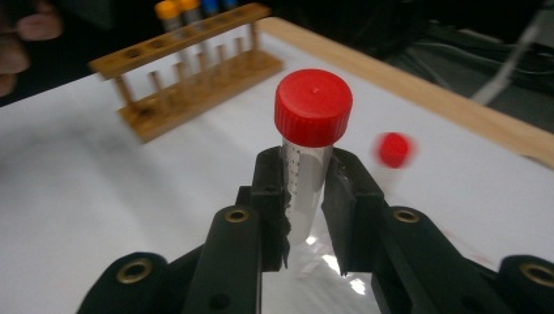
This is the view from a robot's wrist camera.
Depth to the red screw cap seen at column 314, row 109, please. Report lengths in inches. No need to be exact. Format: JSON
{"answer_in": 2}

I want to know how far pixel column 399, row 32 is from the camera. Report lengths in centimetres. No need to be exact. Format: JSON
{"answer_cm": 153}

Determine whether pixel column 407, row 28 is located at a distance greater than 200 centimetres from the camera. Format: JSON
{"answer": false}

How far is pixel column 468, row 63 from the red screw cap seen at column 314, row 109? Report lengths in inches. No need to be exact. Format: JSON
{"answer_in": 78}

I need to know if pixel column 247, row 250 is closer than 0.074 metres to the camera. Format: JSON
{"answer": true}

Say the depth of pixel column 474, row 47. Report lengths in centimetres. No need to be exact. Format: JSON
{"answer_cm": 171}

